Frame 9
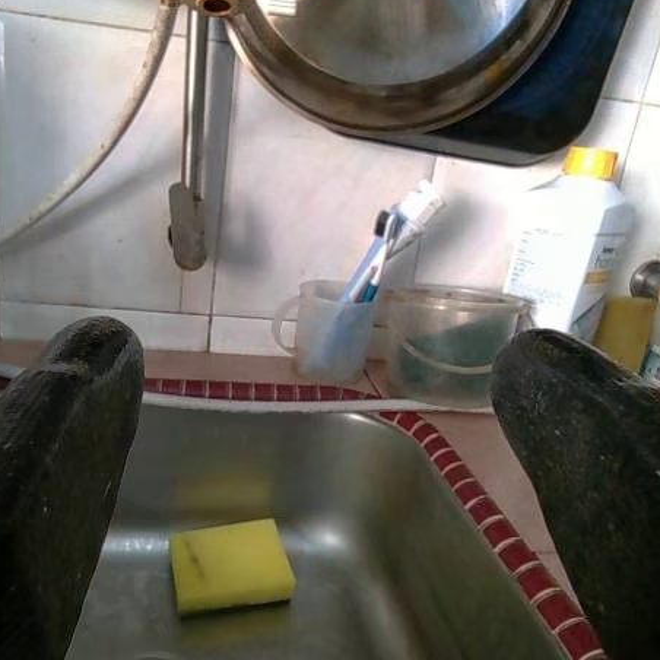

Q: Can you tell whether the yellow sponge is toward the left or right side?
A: left
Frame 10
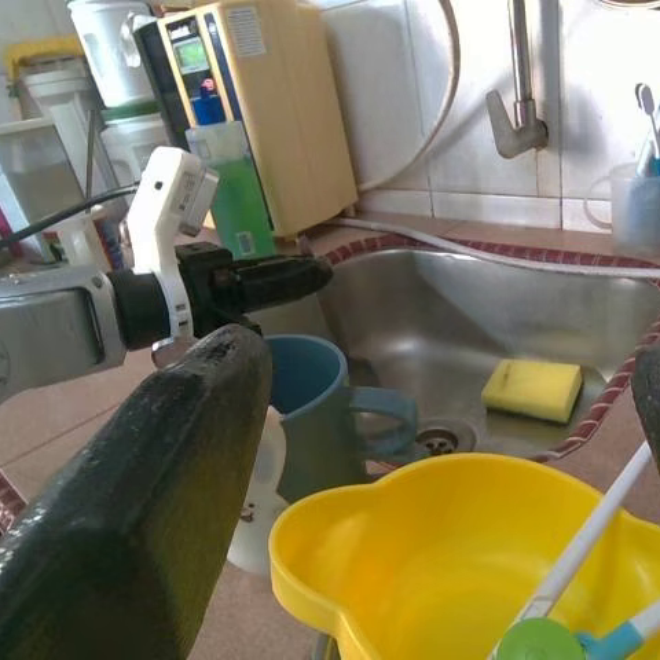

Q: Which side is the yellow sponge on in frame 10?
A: right
